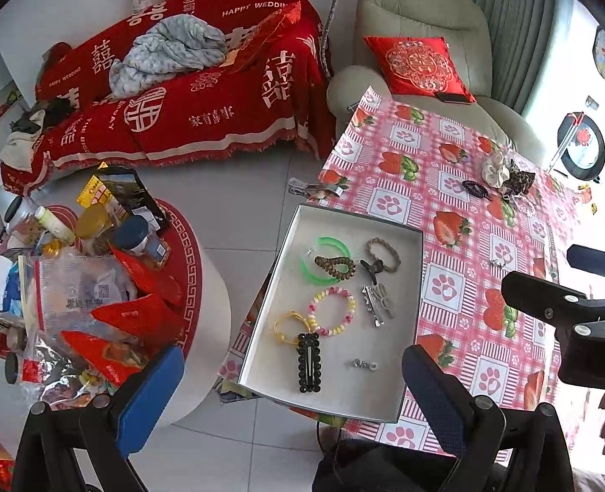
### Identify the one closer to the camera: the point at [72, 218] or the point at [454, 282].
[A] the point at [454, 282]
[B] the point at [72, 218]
A

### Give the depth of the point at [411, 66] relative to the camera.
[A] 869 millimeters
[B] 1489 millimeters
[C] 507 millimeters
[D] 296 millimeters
A

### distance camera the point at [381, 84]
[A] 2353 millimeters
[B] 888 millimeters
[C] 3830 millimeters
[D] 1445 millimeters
B

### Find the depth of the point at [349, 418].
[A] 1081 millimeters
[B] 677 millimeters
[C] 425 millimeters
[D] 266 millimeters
D

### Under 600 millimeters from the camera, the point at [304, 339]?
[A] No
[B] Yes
B

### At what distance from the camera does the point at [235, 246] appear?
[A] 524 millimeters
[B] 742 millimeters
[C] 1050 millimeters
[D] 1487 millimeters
C

